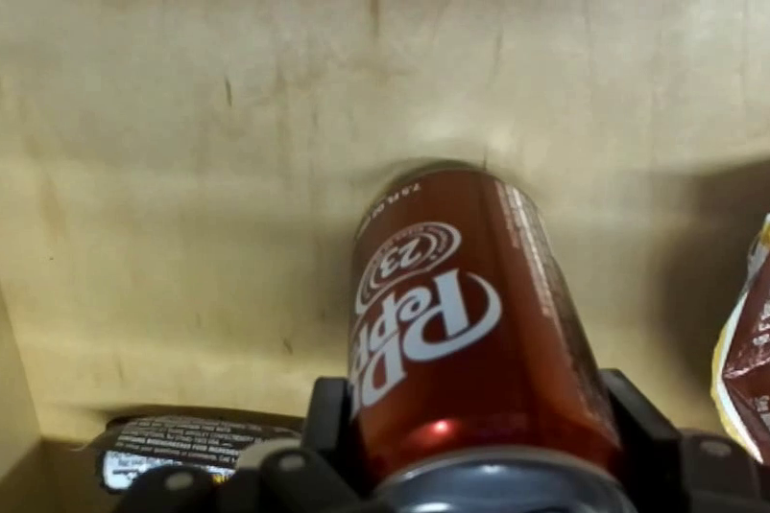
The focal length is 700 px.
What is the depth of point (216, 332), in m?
0.246
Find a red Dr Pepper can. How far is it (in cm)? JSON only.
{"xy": [482, 414], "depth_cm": 12.5}
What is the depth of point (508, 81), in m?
0.185
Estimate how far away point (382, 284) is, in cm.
16.6
